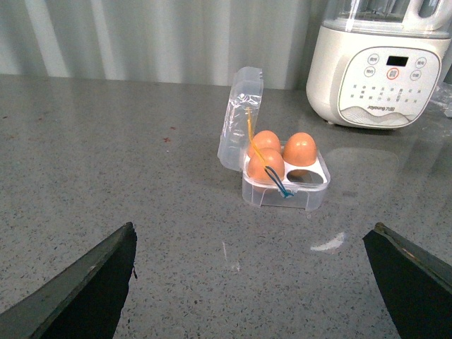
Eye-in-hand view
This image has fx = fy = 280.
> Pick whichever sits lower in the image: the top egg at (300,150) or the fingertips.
The fingertips
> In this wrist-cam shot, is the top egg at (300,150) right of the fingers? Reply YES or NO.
YES
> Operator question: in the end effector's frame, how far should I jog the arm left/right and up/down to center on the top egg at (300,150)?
Right by 81 mm; down by 74 mm
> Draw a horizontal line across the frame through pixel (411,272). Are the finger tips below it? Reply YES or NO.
NO
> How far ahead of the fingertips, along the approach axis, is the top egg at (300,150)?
Roughly 228 mm
